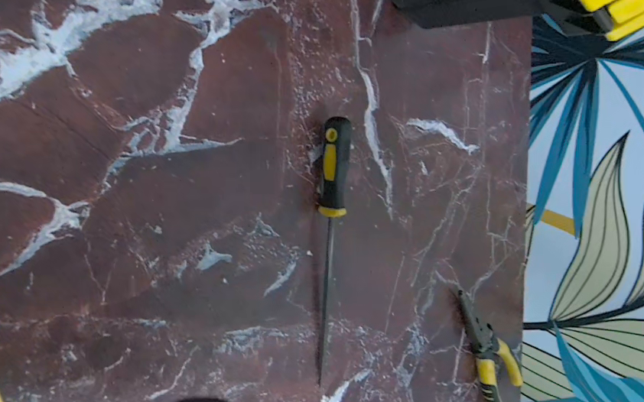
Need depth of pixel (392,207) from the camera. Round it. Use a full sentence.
In this image, the depth of pixel (392,207) is roughly 43 cm.
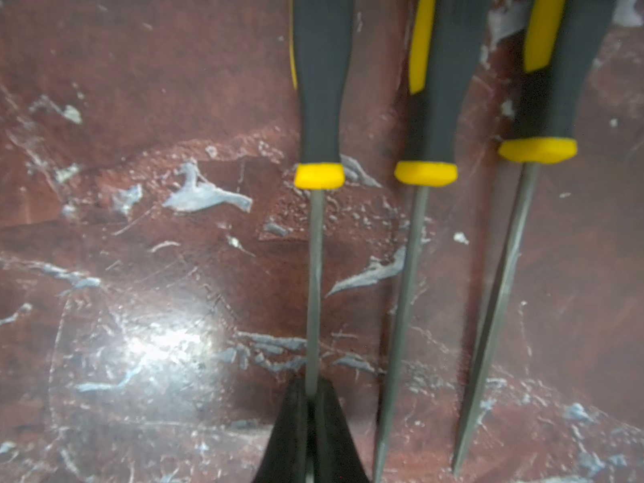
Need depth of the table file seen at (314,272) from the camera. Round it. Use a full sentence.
In this image, the depth of the table file seen at (314,272) is roughly 8 cm.
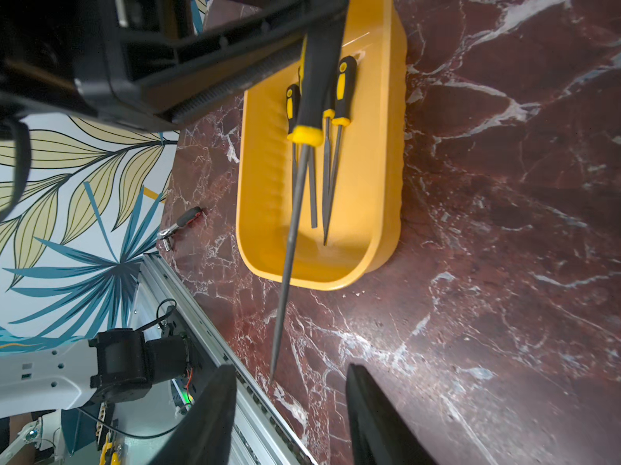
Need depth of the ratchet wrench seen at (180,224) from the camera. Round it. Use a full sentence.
In this image, the depth of the ratchet wrench seen at (180,224) is roughly 48 cm.
